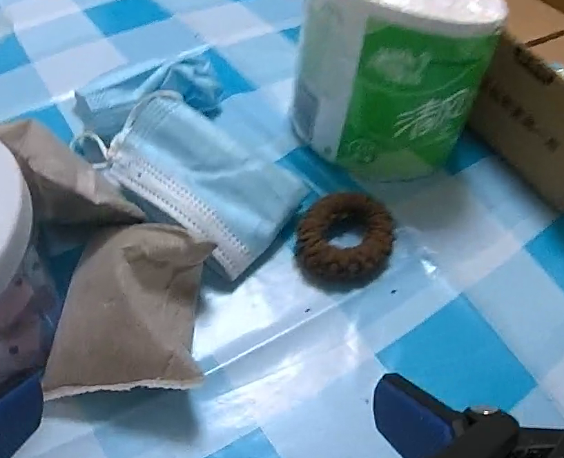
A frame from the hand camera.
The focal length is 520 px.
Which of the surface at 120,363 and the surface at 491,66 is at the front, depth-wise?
the surface at 120,363
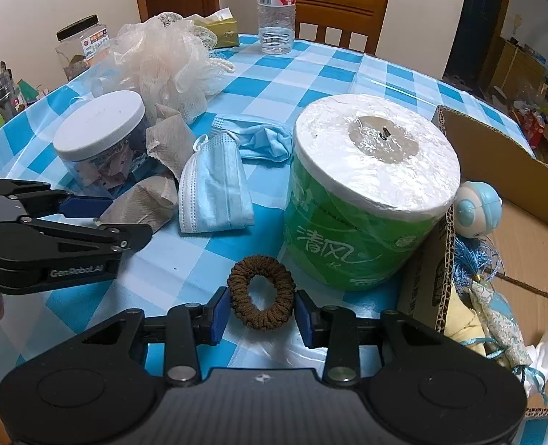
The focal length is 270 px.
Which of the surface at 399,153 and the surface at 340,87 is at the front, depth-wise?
the surface at 399,153
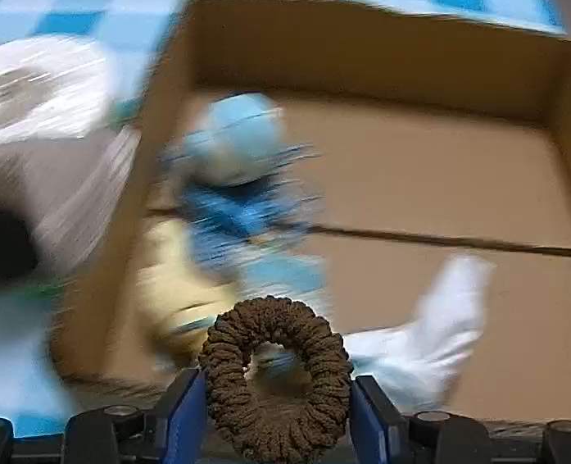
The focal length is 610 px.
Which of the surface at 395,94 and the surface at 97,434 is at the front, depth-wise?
the surface at 97,434
